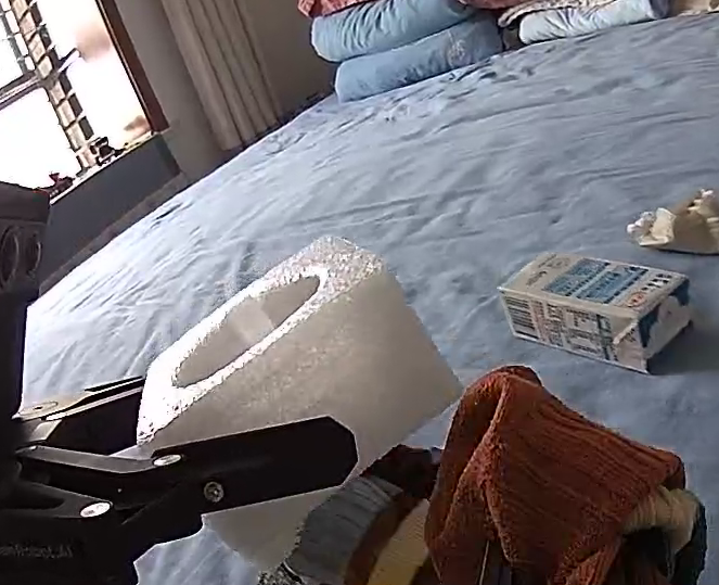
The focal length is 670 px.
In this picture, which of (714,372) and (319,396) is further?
(714,372)

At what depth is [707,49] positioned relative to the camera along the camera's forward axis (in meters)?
0.969

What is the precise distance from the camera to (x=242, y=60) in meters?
2.432

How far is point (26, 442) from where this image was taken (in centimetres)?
19.7

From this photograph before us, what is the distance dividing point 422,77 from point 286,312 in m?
1.745

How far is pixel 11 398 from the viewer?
0.207 metres

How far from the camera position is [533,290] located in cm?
39.5

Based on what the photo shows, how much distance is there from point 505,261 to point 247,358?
0.403 metres

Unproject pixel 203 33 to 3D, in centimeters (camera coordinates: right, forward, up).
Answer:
(-62.4, 232.0, 96.1)

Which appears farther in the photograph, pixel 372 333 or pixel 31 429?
pixel 31 429

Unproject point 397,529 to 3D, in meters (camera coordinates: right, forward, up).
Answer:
(0.014, 0.270, -0.099)

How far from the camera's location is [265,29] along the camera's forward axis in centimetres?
255.9

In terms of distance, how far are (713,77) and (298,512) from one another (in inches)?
34.18

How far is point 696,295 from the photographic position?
1.251 feet

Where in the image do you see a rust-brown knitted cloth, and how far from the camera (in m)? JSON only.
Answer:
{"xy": [555, 500], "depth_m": 0.103}

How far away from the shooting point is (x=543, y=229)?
0.571 meters

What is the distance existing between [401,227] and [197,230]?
25.63 inches

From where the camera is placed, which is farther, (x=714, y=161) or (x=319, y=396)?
(x=714, y=161)
